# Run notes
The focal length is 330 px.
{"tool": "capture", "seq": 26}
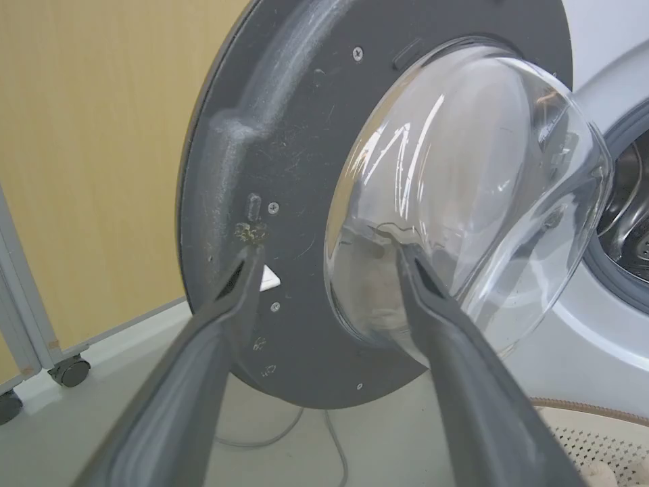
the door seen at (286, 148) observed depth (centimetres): 19.9
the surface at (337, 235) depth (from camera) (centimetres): 24.0
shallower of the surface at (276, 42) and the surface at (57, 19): surface at (276, 42)
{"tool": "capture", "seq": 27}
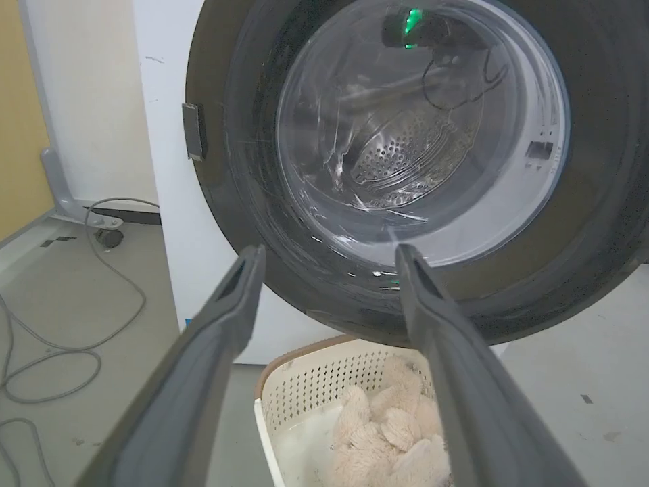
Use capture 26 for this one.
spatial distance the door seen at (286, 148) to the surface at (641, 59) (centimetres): 48.3
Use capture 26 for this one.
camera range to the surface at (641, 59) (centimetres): 36.8
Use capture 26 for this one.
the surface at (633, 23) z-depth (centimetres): 35.1
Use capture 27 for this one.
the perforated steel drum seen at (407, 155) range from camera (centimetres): 47.1
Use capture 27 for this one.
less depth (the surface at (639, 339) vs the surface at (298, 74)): surface at (298, 74)
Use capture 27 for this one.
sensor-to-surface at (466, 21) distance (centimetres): 35.4
